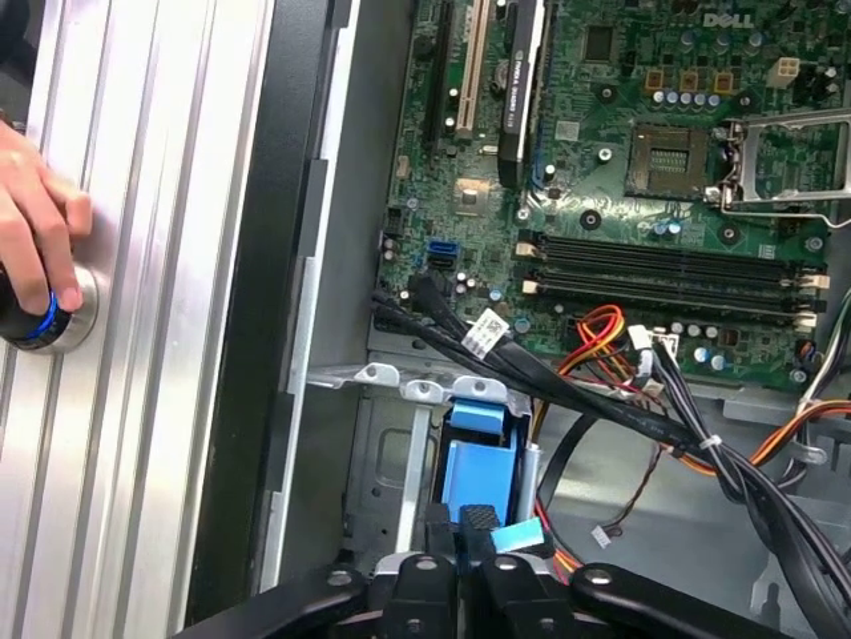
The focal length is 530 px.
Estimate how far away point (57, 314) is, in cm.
35.0
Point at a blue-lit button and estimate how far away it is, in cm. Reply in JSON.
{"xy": [49, 314], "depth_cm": 34.9}
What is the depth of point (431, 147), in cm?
31.5
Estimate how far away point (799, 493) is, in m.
0.26
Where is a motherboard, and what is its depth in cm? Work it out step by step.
Position in the image: (638, 173)
Endpoints: (398, 149), (841, 199)
Size in pixels = √((841 − 398)² + (199 − 149)²) = 446 px
True size ≈ 23.7 cm
Distance from the camera = focal length × true size / size in pixels = 530 × 23.7 / 446 = 28.2 cm
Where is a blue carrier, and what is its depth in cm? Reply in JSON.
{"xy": [478, 459], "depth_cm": 17.0}
